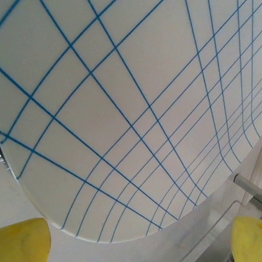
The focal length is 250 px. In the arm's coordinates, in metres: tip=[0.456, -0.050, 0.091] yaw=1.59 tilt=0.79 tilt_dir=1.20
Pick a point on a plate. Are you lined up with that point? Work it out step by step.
Plate: at (142, 96)
Spot straight below the gripper: (87, 178)
Gap right in the picture ~ 0.039 m
Gap up in the picture ~ 0.025 m
Picture right, in the arm's axes = (cos(yaw), sin(yaw)) = (cos(1.59), sin(1.59)) = (-0.019, 1.000)
Picture up, in the arm's axes = (-sin(yaw), cos(yaw)) = (-1.000, -0.019)
Move = gap right * picture right + gap up * picture up = 0.039 * (-0.019, 1.000) + 0.025 * (-1.000, -0.019) = (-0.026, 0.039) m
Goal = tip + move = (0.456, -0.050) + (-0.026, 0.039) = (0.430, -0.011) m
Length of the move = sqrt((-0.026)**2 + 0.039**2) = 0.047 m
Lined up (within 0.02 m)? 0.047 >= 0.02, so no
